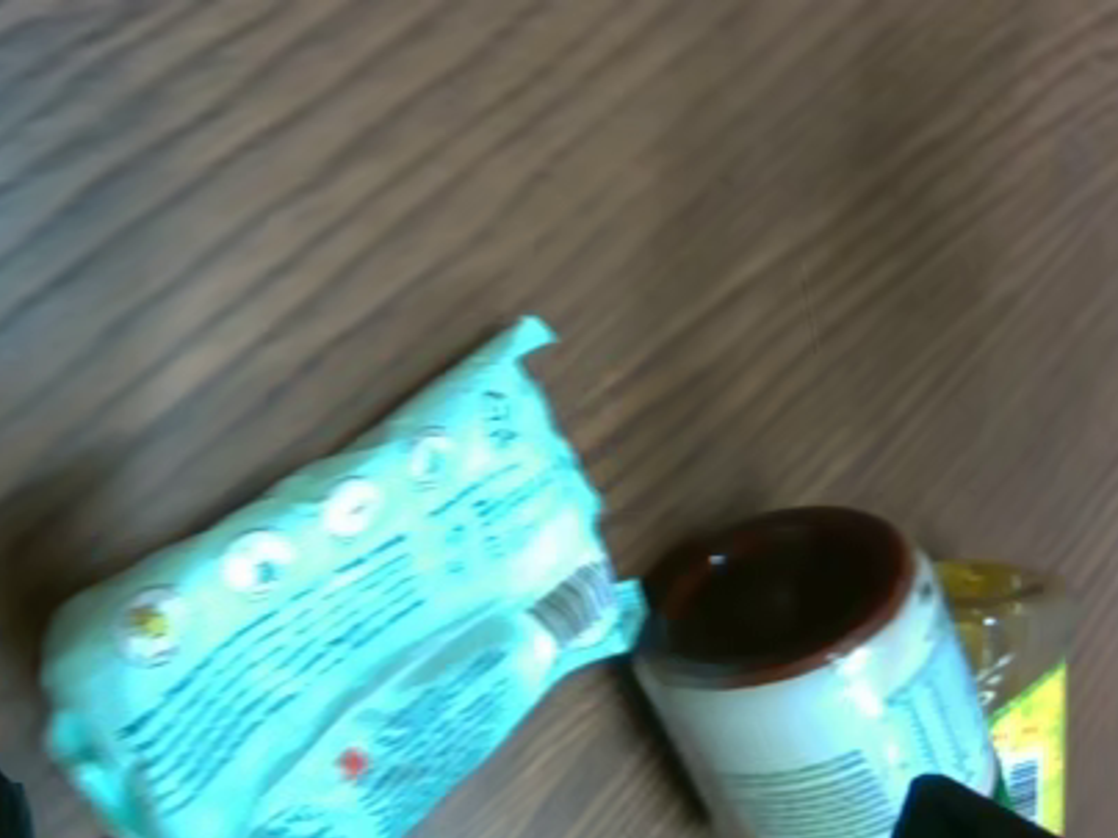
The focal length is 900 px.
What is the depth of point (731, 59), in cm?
23.0
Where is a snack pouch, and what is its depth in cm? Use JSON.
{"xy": [308, 665], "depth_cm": 16.2}
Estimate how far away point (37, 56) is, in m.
0.152
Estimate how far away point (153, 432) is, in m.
0.166
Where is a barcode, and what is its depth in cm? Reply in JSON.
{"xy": [576, 609], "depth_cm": 19.3}
